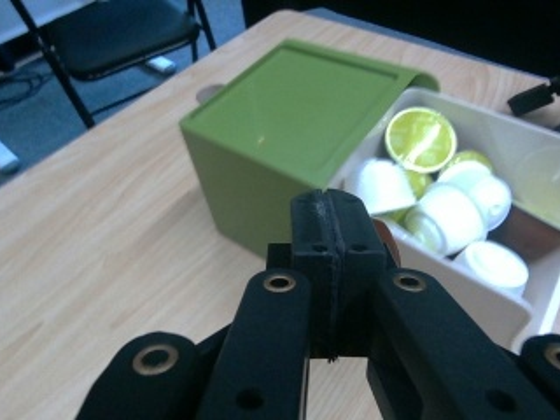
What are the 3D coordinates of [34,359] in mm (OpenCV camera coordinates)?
(-196, 119, 304)

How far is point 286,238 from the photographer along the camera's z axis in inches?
11.14

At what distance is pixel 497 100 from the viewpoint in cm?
44.8

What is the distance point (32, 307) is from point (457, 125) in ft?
1.260

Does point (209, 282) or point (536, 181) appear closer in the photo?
point (536, 181)

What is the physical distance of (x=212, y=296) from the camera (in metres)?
0.323

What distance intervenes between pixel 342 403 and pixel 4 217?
1.267 feet

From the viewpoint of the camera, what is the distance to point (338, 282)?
82 mm

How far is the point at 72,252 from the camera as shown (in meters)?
0.367

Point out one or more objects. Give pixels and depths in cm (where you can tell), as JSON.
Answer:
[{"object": "brown capsule", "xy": [380, 238]}, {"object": "green box", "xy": [293, 114], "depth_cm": 26.6}]

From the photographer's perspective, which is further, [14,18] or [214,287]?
[14,18]

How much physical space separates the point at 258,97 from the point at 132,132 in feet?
0.835

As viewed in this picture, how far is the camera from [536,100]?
1.319 ft

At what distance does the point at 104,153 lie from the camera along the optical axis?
0.457 meters

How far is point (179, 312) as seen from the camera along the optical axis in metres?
0.317

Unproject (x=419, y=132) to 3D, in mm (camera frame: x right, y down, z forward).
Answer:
(104, -58, 281)

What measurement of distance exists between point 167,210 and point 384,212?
0.782ft

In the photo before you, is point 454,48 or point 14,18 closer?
point 454,48
